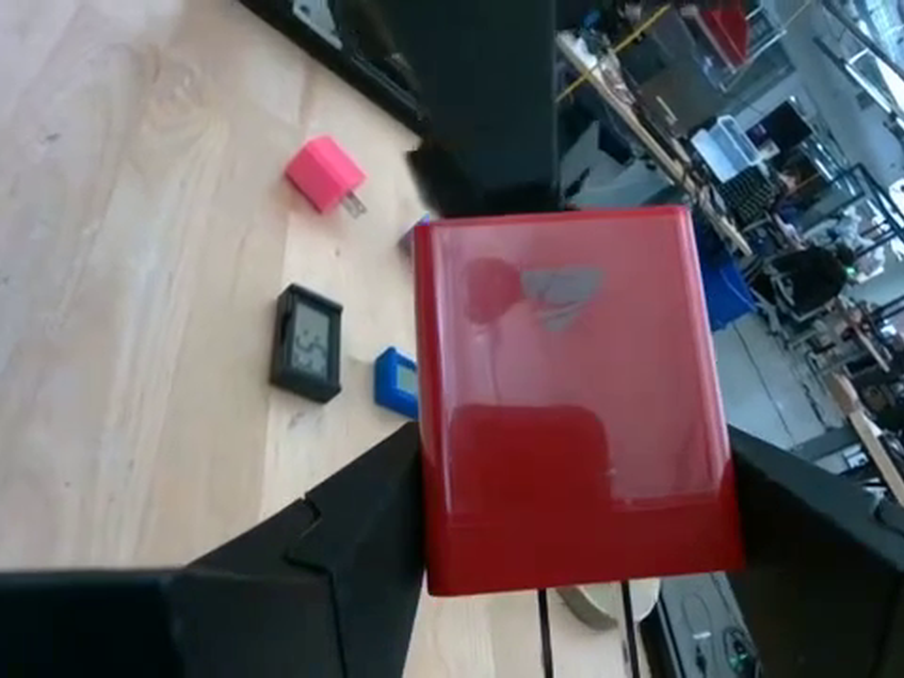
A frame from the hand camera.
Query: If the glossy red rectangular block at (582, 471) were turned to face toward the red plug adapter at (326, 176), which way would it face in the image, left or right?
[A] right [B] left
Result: B
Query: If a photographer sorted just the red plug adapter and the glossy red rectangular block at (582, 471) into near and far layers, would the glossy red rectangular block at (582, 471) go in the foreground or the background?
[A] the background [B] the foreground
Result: B
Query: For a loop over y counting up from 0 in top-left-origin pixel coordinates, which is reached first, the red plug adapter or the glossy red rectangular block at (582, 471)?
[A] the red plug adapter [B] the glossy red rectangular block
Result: A
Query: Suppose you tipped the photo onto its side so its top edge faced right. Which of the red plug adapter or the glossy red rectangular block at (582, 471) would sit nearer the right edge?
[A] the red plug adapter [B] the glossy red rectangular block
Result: A
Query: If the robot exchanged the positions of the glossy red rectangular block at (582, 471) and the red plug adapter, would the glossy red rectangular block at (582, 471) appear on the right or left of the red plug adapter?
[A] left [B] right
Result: A
